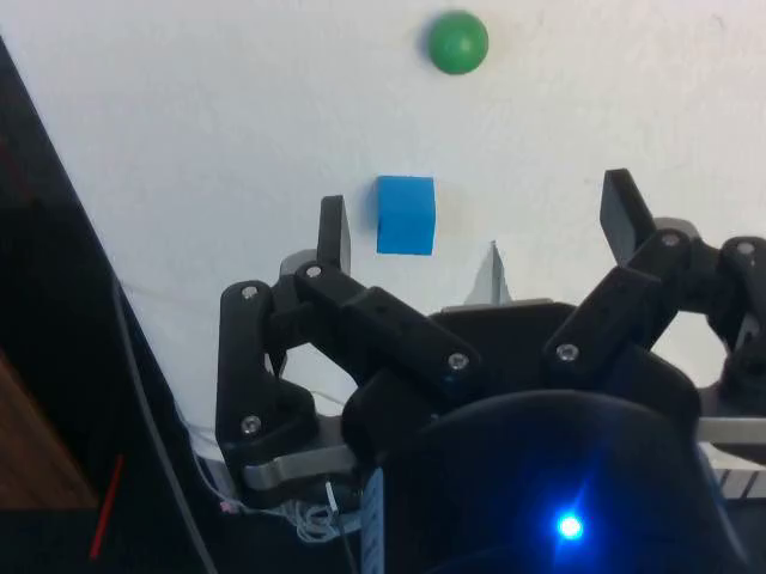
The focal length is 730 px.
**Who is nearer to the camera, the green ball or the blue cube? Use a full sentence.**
Between the green ball and the blue cube, the lens is nearest to the green ball.

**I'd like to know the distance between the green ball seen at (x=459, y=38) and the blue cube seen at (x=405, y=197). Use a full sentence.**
The estimated distance from the blue cube seen at (x=405, y=197) to the green ball seen at (x=459, y=38) is 14.7 cm.

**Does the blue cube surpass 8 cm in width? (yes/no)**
No

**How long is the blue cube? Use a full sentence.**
At full length, the blue cube measures close to 6.7 cm.

